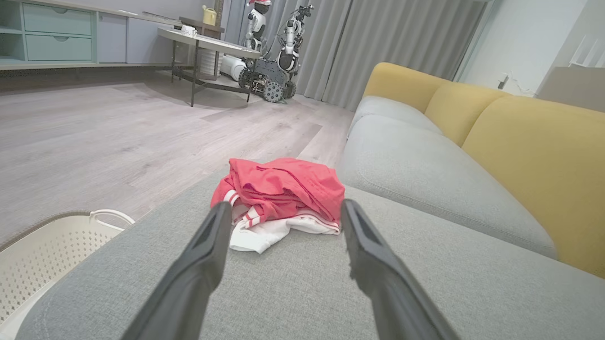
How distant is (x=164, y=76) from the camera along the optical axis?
265.7 cm

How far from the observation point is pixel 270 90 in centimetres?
289.7

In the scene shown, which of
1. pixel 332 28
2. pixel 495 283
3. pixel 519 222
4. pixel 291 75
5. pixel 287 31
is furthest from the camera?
pixel 332 28

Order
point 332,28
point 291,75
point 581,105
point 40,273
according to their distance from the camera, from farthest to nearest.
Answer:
point 332,28 → point 291,75 → point 581,105 → point 40,273

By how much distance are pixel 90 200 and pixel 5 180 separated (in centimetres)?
28.3

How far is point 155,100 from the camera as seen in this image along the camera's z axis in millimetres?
1902

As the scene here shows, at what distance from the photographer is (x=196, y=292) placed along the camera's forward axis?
0.069 meters

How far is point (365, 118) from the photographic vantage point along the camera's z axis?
62.18 inches

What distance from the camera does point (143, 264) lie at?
0.876ft

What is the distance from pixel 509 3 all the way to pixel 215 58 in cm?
285.1

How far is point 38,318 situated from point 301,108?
297.1 centimetres

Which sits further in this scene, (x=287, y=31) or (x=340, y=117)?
(x=340, y=117)

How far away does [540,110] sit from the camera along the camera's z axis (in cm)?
110.7

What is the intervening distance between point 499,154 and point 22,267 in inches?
63.57

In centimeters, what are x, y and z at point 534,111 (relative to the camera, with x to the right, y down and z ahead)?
(91.6, -23.1, 112.6)

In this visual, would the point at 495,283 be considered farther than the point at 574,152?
No

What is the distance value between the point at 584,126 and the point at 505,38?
1956mm

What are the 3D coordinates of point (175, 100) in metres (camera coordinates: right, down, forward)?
(-0.956, -0.526, 2.036)

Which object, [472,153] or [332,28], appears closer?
[472,153]

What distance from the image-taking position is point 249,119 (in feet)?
6.904

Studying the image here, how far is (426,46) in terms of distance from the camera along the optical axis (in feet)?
11.164

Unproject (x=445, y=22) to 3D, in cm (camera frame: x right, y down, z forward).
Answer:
(162.9, -168.6, 329.0)

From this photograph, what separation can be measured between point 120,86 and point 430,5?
3332 millimetres
